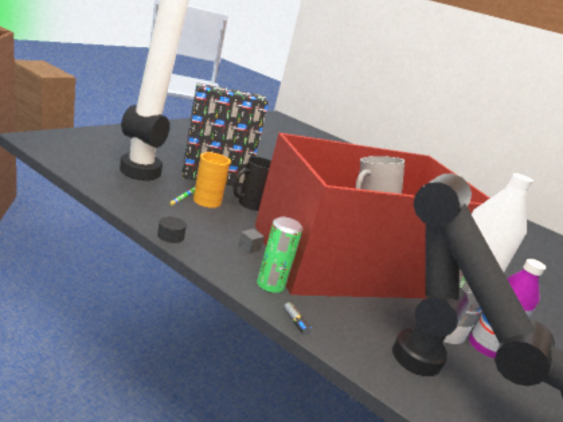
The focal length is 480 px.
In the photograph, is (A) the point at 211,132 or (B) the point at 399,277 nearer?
(B) the point at 399,277

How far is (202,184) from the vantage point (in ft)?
3.63

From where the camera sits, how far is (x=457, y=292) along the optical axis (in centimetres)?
73.9

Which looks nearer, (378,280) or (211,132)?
(378,280)

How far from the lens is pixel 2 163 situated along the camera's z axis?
6.181ft

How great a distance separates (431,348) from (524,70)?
45.50 inches

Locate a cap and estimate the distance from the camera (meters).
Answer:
(171,230), 0.931 meters

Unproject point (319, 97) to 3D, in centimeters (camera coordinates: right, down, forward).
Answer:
(15.0, -45.4, 200.5)

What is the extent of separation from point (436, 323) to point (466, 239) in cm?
14.2

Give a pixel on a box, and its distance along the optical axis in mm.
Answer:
[223, 128], 1200 mm

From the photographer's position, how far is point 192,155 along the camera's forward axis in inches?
47.81

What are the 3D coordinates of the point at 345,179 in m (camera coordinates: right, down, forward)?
(0.145, -0.070, 1.109)

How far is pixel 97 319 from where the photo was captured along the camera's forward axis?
157.3 centimetres

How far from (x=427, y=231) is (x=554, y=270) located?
778mm

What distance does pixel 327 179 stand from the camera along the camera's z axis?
3.590 ft

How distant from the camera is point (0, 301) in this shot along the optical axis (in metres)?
1.53

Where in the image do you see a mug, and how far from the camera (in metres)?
(211, 179), 1.097 metres

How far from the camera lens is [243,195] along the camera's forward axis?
1.17 metres

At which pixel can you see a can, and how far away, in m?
(280, 254), 0.838 m

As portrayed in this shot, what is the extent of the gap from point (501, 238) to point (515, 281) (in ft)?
0.32
